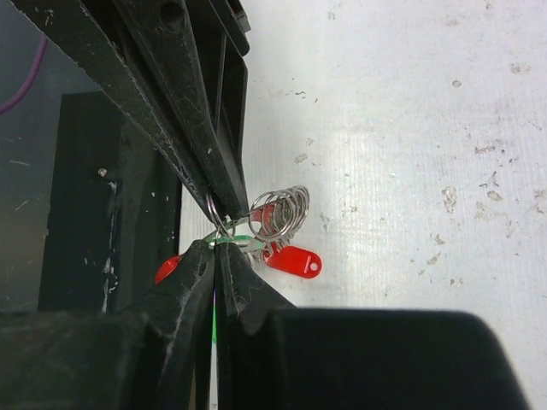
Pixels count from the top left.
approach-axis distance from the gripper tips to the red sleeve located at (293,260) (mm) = 74
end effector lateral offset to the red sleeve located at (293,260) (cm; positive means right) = +6.1
